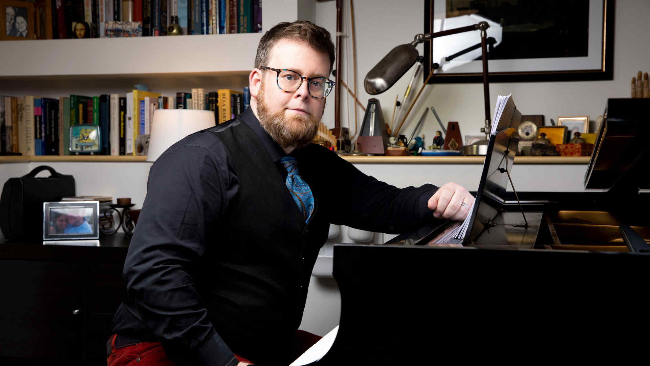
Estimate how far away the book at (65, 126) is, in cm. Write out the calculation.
Endpoints: (64, 96), (64, 155)
Physical size ≈ 30.9 cm
Size in pixels = 155 − 96 = 59 px
Focal length ≈ 510 px
Depth = focal length × physical size / size in pixels = 510 × 30.9 / 59 = 267.1 cm
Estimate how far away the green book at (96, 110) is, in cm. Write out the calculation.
Endpoints: (95, 96), (96, 124)
Physical size ≈ 14.9 cm
Size in pixels = √((96 − 95)² + (124 − 96)²) = 28 px
Depth = focal length × physical size / size in pixels = 510 × 14.9 / 28 = 271.4 cm
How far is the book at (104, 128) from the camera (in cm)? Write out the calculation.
Endpoints: (104, 94), (105, 155)
Physical size ≈ 31.6 cm
Size in pixels = √((105 − 104)² + (155 − 94)²) = 61 px
Depth = focal length × physical size / size in pixels = 510 × 31.6 / 61 = 264.2 cm
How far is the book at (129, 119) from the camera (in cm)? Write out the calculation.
Endpoints: (130, 92), (129, 154)
Physical size ≈ 32.0 cm
Size in pixels = √((130 − 129)² + (154 − 92)²) = 62 px
Depth = focal length × physical size / size in pixels = 510 × 32.0 / 62 = 263.2 cm
